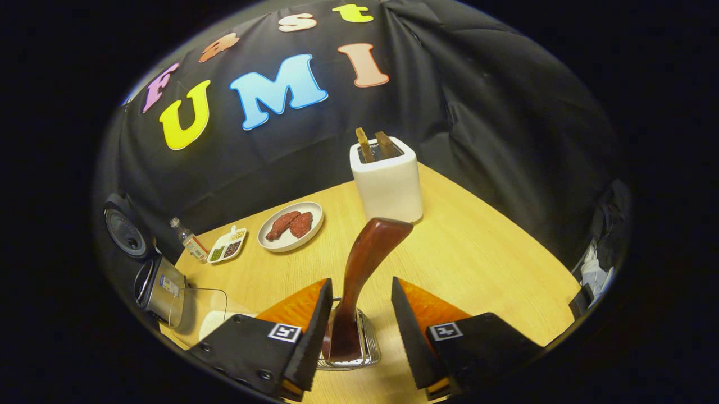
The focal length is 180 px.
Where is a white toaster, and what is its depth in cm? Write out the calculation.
Pixel: (387, 180)
Edges: (356, 186), (419, 177)
Apparent size = √((419 − 356)² + (186 − 177)²) = 64 px
Actual size ≈ 11.6 cm
Distance = focal length × actual size ÷ apparent size = 180 × 11.6 ÷ 64 = 32.6 cm
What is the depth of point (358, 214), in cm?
46.3
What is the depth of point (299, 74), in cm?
53.3
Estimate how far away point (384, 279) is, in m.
0.275
